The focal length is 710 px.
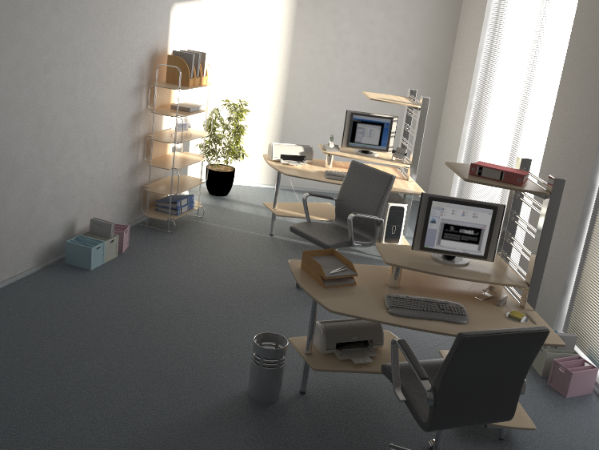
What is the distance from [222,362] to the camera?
4718 mm

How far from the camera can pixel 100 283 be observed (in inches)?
221

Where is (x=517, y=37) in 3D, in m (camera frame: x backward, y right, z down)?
(-7.07, 2.22, -1.91)

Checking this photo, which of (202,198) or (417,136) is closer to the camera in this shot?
(417,136)

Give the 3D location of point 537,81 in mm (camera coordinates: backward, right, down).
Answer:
(-6558, 2243, -1355)

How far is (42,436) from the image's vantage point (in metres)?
3.81

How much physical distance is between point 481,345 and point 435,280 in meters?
1.36

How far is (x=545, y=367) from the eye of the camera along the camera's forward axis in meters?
5.01

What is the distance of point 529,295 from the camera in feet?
13.9

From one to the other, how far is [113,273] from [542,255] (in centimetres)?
337

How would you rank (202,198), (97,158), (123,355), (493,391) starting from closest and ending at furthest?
(493,391)
(123,355)
(97,158)
(202,198)

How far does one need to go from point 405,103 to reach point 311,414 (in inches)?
135

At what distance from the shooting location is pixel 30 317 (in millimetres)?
4982

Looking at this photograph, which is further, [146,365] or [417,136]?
[417,136]

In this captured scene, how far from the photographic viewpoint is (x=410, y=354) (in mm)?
3512

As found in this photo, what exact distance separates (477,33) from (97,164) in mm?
4302

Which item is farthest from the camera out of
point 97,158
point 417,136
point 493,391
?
point 417,136

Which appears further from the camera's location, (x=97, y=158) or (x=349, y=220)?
(x=97, y=158)

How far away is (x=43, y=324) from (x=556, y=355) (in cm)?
355

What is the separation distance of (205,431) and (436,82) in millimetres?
5747

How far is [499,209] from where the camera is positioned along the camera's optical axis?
4297 millimetres

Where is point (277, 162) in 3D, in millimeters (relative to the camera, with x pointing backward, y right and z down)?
(-6911, -217, -605)

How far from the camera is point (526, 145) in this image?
6440 mm
